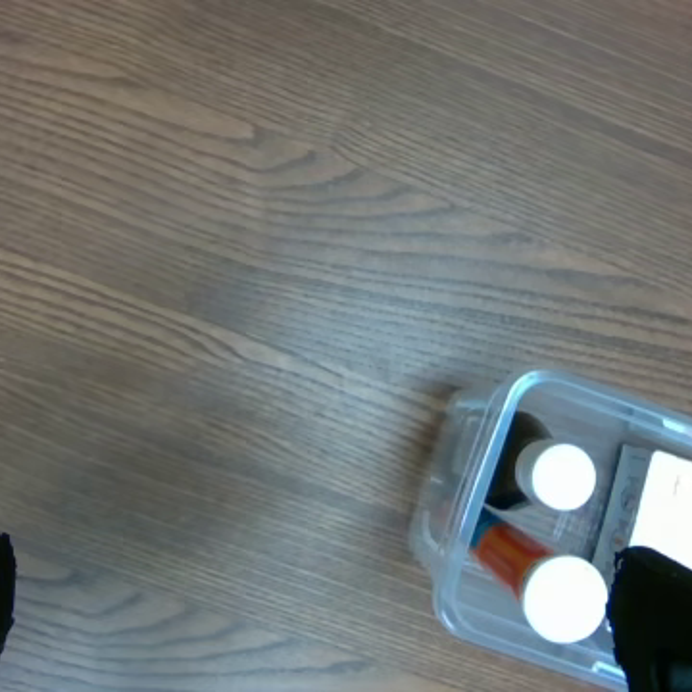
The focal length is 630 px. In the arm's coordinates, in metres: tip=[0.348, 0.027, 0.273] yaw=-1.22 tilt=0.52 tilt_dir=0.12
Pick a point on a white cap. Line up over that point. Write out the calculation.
White cap: pixel (566, 587)
Spot straight below the gripper: (248, 426)
Error right in the picture ≈ 0.122 m
Error up in the picture ≈ -0.053 m
Picture right, in the arm's axes = (cos(yaw), sin(yaw)) = (cos(-1.22), sin(-1.22)) = (0.344, -0.939)
Picture up, in the arm's axes = (-sin(yaw), cos(yaw)) = (0.939, 0.344)
Move = error right * picture right + error up * picture up = 0.122 * (0.344, -0.939) + (-0.053) * (0.939, 0.344) = (-0.008, -0.133) m
Goal = tip + move = (0.348, 0.027) + (-0.008, -0.133) = (0.340, -0.106) m
Distance to move = sqrt((-0.008)^2 + (-0.133)^2) = 0.133 m
Lined up already (within 0.02 m)? 0.133 >= 0.02, so no
